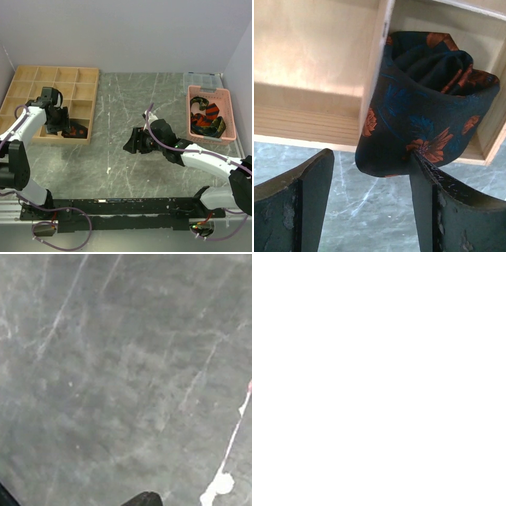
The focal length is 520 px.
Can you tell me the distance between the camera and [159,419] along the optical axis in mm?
319

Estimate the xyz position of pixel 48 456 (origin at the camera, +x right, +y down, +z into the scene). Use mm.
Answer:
(-55, 57, 416)

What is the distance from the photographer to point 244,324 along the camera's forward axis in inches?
10.65

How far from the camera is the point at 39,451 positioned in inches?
16.78

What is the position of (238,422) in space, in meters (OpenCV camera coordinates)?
(0.058, 0.022, 0.271)

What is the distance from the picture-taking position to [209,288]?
0.29m

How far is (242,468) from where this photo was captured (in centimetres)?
26.7

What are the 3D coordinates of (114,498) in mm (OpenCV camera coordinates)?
(-7, 78, 353)

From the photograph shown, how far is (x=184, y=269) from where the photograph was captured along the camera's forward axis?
0.31 meters

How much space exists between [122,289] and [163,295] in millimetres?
39

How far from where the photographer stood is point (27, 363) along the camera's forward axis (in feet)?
1.44

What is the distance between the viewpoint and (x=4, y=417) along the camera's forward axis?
1.539ft

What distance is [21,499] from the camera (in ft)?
1.47
